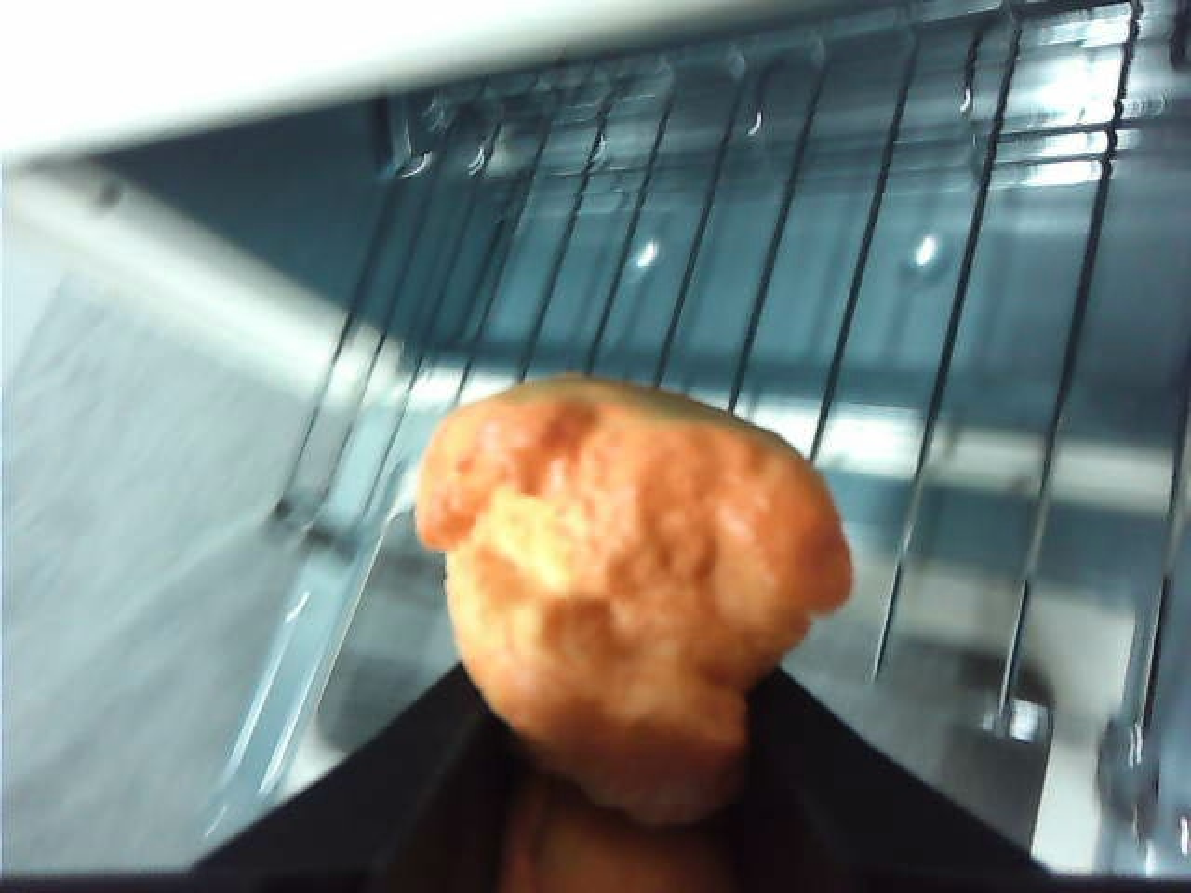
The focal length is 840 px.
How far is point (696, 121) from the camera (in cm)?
29.6
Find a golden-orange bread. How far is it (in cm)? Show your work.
Position in the image: (642, 547)
Endpoints: (423, 471), (772, 667)
Apparent span = sqrt((772 - 423)^2 + (667 - 471)^2) = 400 px
True span: about 4.3 cm
Depth = focal length * true span / apparent span = 840 * 4.3 / 400 = 9.0 cm
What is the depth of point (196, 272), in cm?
25.8
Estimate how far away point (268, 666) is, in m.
0.37
